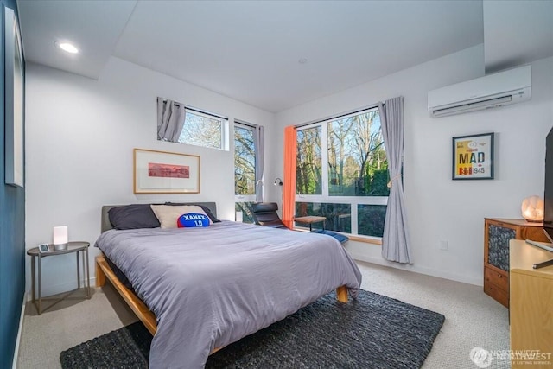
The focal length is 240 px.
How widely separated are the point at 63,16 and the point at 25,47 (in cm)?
73

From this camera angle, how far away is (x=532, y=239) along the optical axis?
2.07 meters

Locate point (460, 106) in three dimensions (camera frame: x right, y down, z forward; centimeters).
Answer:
(208, -88, 273)

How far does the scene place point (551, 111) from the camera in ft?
7.80

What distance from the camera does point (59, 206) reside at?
255cm

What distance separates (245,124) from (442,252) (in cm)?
372

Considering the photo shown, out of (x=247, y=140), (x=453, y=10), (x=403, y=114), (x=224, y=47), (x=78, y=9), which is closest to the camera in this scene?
(x=78, y=9)

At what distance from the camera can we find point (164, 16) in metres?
2.27

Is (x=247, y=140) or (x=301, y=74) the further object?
(x=247, y=140)

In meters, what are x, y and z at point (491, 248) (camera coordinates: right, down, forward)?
(2.20, 0.65, 2.46)

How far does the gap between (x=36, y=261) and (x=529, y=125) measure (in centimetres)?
522

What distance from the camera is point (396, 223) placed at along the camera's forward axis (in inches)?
128

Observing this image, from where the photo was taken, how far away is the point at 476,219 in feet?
9.13

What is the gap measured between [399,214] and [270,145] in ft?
9.27

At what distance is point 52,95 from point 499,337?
15.0 ft

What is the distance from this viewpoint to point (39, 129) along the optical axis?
2.46 metres

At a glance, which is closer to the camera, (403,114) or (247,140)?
(403,114)

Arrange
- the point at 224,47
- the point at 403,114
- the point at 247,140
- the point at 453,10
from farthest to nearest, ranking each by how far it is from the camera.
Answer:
the point at 247,140, the point at 403,114, the point at 224,47, the point at 453,10

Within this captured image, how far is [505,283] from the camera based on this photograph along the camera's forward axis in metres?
2.18

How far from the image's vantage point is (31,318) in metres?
2.02

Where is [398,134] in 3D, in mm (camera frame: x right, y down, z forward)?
(1667, -683, 3279)

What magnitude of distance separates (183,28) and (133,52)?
0.87 metres
